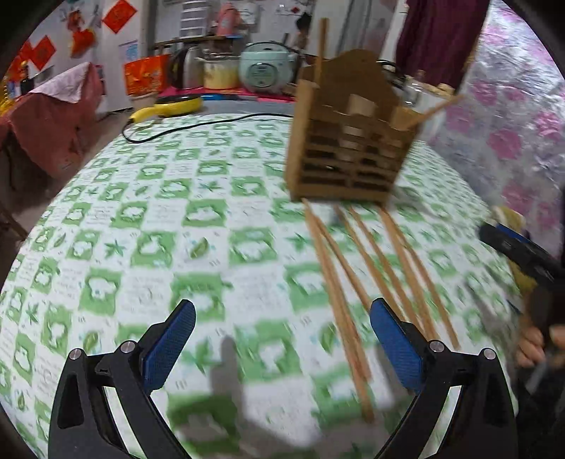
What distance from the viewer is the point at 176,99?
0.484 m

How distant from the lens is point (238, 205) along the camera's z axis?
23.2 cm

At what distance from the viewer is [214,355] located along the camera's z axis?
12.5 centimetres

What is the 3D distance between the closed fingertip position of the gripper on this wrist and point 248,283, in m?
0.048

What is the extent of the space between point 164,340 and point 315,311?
11.7 cm

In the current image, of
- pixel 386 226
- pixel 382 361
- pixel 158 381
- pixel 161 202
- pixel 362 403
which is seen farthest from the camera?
pixel 386 226

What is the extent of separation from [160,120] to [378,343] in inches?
24.49

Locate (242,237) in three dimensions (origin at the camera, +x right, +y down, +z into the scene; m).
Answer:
(-0.039, -0.003, 0.202)

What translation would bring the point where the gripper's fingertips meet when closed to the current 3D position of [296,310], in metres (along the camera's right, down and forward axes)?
(0.010, 0.019, 0.030)

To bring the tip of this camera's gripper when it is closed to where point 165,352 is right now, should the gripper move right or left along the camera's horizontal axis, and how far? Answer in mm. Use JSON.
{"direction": "left", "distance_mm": 49}

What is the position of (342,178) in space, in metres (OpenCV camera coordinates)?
(0.069, -0.073, 0.243)

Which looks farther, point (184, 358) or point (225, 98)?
point (225, 98)

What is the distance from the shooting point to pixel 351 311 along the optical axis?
16.7cm

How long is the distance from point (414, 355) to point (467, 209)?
48.1 centimetres

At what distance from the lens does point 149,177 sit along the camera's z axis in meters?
0.248

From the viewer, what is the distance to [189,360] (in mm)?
119

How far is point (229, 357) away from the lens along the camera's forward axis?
12.7 cm

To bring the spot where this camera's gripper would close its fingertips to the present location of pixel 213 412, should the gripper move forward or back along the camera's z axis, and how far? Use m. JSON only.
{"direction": "back", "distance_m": 0.033}

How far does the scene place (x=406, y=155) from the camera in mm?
228

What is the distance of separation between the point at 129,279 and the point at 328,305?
0.168 metres

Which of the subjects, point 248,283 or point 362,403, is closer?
point 362,403

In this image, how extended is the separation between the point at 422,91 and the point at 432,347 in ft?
3.088

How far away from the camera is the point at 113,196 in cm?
21.2

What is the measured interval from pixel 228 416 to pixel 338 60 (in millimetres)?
344

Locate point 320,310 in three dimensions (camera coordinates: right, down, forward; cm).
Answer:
(2.9, 5.5, 16.4)

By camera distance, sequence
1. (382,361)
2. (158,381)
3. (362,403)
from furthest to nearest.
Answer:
(382,361) → (362,403) → (158,381)

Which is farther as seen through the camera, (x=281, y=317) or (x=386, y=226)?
(x=386, y=226)
